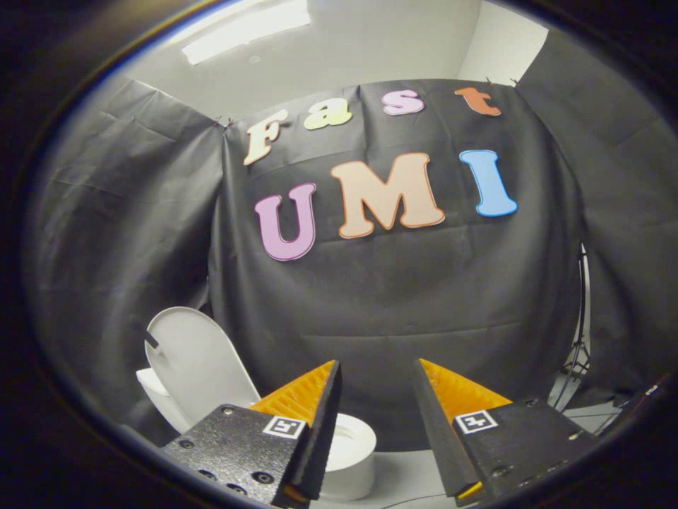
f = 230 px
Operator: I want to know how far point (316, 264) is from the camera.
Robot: 0.746 m.
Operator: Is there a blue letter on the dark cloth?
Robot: Yes, there is a blue letter on the cloth.
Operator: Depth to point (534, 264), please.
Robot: 0.520 m.
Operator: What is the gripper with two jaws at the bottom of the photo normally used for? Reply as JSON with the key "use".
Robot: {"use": "grasping and holding objects"}
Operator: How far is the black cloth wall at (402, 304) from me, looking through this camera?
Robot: 0.647 m.
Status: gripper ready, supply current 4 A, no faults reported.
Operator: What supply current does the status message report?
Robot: 4 A
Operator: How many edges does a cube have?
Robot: 12 edges
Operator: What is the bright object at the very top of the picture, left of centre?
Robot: A ceiling light
